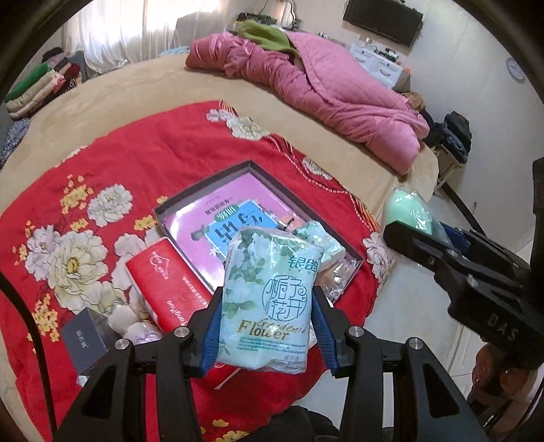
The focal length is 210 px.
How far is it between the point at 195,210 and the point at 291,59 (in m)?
0.855

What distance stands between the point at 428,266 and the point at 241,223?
1.006ft

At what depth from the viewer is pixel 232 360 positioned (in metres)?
0.086

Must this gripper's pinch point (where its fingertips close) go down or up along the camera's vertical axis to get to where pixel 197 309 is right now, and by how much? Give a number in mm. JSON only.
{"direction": "down", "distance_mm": 41}

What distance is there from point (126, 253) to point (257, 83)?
88.7cm

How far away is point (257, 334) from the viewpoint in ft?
0.301

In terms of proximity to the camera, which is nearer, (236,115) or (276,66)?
(236,115)

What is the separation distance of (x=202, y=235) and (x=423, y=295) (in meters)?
1.217

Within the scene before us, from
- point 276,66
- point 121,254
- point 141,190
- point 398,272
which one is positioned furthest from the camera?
point 398,272

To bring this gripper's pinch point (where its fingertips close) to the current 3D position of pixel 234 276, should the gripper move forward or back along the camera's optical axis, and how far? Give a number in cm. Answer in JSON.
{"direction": "back", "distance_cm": 2.8}

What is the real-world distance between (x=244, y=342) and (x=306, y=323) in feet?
0.109

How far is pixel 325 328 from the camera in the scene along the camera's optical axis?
0.083m

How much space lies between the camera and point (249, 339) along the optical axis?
90 millimetres

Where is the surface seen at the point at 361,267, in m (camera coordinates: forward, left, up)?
(0.363, -0.172, -0.055)

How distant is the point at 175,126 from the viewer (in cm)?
46.3

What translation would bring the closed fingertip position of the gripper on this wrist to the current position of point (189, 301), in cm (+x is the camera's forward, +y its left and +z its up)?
(7.5, 8.6, -3.4)

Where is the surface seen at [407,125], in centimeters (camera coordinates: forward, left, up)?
(53.0, -47.4, 38.6)

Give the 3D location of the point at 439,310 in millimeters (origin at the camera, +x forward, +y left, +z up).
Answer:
(913, -1042, -452)

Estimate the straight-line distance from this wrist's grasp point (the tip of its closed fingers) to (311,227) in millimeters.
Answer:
208

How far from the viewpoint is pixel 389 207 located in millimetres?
124

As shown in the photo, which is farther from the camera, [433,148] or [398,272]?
[433,148]

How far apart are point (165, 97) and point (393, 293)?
1.360 metres

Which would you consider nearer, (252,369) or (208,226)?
(252,369)

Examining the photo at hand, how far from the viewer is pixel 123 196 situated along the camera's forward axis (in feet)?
1.136

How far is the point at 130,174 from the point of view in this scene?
37.4 cm

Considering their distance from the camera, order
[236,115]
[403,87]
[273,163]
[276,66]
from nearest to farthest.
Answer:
[273,163] → [236,115] → [276,66] → [403,87]

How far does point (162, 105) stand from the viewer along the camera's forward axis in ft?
1.807
